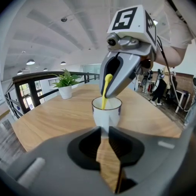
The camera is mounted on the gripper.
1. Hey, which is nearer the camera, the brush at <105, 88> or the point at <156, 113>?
The brush at <105, 88> is in front.
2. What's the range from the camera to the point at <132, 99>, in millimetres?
About 363 mm.
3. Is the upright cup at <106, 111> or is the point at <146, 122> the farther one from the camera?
The point at <146, 122> is more distant.
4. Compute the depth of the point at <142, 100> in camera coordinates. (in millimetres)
It's roughly 344 mm from the lens.
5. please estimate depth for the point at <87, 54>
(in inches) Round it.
191 in.
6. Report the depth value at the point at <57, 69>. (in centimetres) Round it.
Close to 551 cm.
